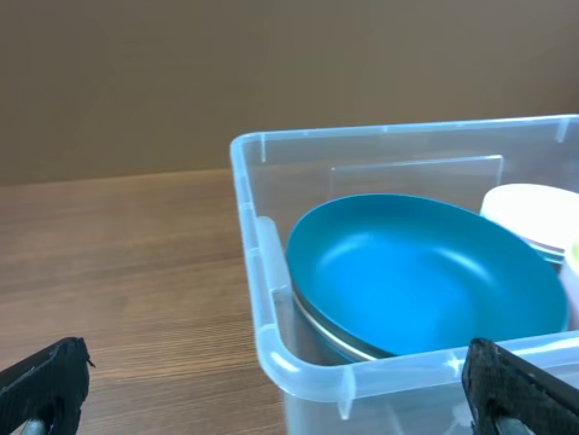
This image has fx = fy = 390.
In the depth comparison of the spot at pixel [319, 81] and the spot at pixel [480, 224], the closer one is the spot at pixel [480, 224].
Of the spot at pixel [174, 242] and the spot at pixel [329, 149], the camera is farther from the spot at pixel [174, 242].
From the lens, the spot at pixel [163, 394] is about 28.5cm away.
